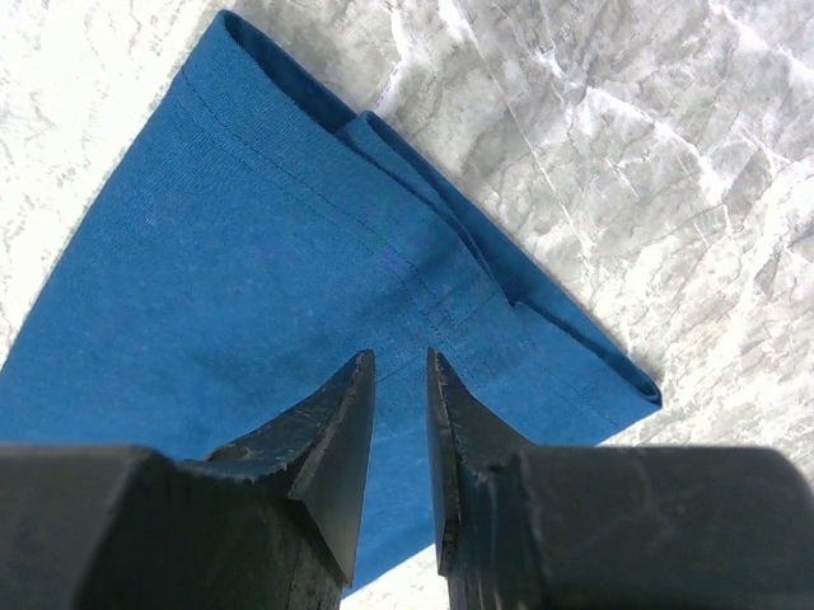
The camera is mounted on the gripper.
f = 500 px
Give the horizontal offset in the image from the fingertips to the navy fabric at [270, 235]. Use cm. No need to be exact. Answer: 4 cm left
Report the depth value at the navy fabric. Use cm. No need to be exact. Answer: approximately 17 cm
